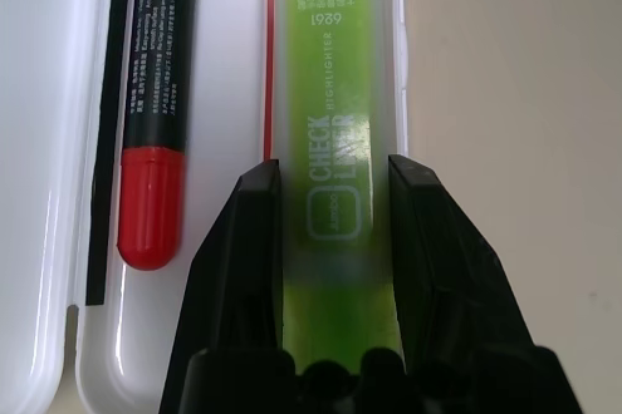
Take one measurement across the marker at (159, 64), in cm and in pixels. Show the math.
Actual size ≈ 1.7 cm
Edges: (129, 62), (189, 66)
Size in the image = √((189 - 129)² + (66 - 62)²) = 60 px
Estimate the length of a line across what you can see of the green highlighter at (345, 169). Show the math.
Actual size ≈ 2.4 cm
Edges: (282, 173), (386, 167)
Size in the image = √((386 - 282)² + (173 - 167)²) = 104 px
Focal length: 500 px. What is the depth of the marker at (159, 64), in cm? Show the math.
Depth = focal length · actual size / size in the image = 500 · 1.7 / 60 = 14.2 cm
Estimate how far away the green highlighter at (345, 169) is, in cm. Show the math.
Depth = focal length · actual size / size in the image = 500 · 2.4 / 104 = 11.5 cm
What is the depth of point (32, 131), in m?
0.138
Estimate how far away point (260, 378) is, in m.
0.062
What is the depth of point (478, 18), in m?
0.148
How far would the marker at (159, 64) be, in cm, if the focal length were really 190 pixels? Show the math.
Depth = focal length · actual size / size in the image = 190 · 1.7 / 60 = 5.4 cm
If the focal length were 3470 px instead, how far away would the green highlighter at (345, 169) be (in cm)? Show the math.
Depth = focal length · actual size / size in the image = 3470 · 2.4 / 104 = 80.1 cm
